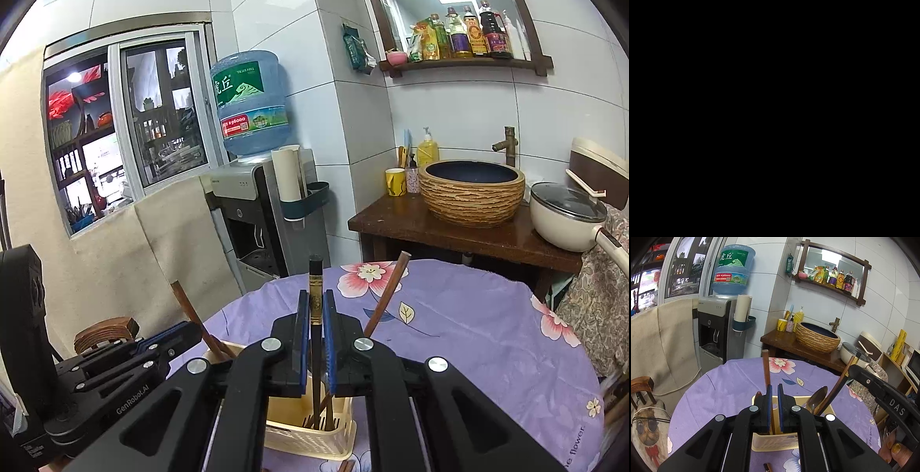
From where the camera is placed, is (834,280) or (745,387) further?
(834,280)

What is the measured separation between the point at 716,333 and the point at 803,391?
662 mm

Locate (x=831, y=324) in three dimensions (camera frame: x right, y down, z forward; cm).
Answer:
(50.0, -30.4, 85.8)

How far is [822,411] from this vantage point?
0.186 m

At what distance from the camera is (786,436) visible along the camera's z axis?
0.406 ft

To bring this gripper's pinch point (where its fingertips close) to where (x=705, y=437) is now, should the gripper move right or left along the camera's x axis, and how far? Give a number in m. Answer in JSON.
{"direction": "left", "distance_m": 0.044}

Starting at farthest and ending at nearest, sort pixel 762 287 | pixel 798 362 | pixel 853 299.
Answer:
pixel 853 299
pixel 762 287
pixel 798 362

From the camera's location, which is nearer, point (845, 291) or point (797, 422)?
point (797, 422)

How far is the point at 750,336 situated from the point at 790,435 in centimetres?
86.4

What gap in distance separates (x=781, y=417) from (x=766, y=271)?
0.869 m

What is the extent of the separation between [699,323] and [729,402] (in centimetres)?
70.7

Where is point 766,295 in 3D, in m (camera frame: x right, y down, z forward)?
(-0.063, -0.456, 0.709)

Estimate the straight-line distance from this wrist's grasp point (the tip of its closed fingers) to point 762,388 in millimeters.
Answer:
259

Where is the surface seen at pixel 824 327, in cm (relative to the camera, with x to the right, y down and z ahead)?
(50.3, -31.1, 102.1)

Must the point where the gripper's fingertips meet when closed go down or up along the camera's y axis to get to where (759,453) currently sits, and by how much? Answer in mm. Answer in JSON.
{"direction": "down", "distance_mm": 191}

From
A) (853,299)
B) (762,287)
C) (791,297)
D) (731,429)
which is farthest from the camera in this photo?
(791,297)

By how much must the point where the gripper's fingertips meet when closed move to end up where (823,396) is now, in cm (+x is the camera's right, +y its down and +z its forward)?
(8.8, 3.5, 5.1)

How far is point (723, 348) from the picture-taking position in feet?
2.322

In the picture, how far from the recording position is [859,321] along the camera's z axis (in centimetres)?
84.5

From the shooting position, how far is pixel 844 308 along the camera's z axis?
0.862 meters

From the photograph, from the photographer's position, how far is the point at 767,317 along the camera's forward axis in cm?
79.0

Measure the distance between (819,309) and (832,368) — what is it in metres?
0.618

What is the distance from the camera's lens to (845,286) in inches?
26.84

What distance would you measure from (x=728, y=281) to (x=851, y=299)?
1.085 metres

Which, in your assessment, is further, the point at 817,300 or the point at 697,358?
the point at 817,300

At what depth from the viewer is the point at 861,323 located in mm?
843

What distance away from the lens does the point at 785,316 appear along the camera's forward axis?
41.67 inches
